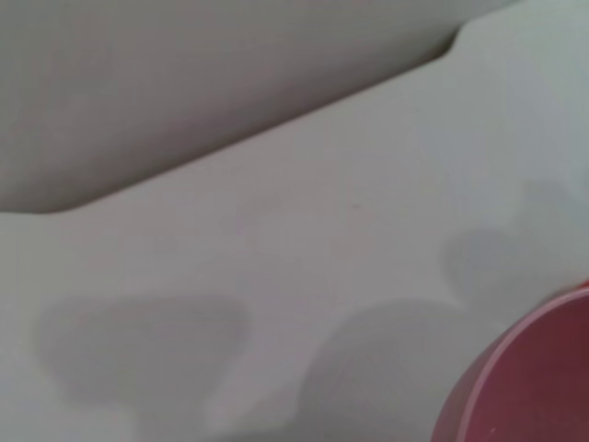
pixel column 69, row 272 distance to camera: 304mm
pixel column 79, row 164 compared to pixel column 46, row 336, nearer: pixel column 46, row 336
viewer distance to pixel column 157, row 229: 325mm
pixel column 363, row 185 z-depth: 362mm
pixel column 456, row 87 depth estimate: 426mm
pixel column 444, row 125 range from camera: 402mm
